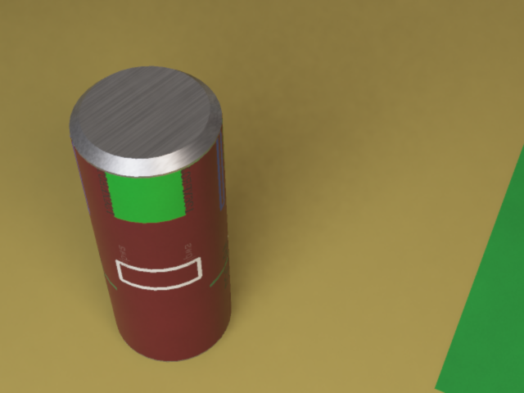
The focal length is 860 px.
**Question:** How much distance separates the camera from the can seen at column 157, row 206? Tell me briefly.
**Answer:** Looks like 29.7 cm.

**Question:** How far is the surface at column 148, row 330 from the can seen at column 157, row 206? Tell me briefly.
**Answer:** Estimated: 8.4 cm.

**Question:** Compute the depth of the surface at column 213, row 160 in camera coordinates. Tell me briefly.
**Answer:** Depth: 29.9 cm.

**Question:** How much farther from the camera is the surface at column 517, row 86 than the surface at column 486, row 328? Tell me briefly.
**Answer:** Something like 10.2 cm.

